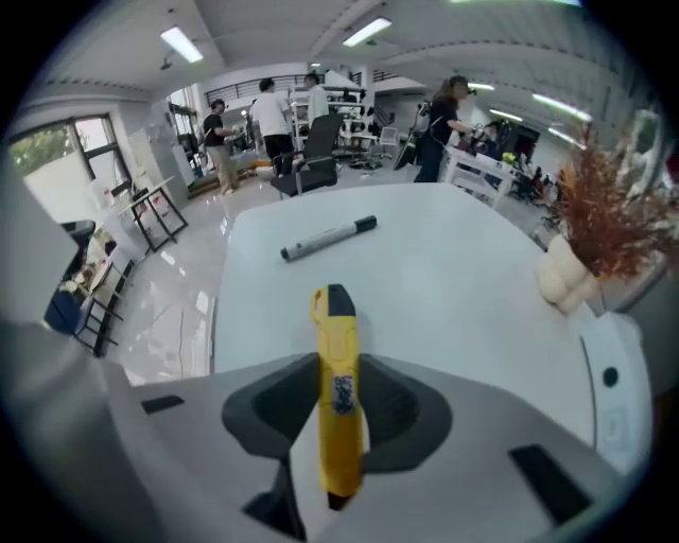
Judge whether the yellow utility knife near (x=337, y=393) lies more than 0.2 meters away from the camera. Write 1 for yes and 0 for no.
0

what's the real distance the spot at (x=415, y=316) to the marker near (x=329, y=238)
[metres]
0.14

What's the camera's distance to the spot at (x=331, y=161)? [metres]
1.20

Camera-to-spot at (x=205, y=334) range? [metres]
0.87

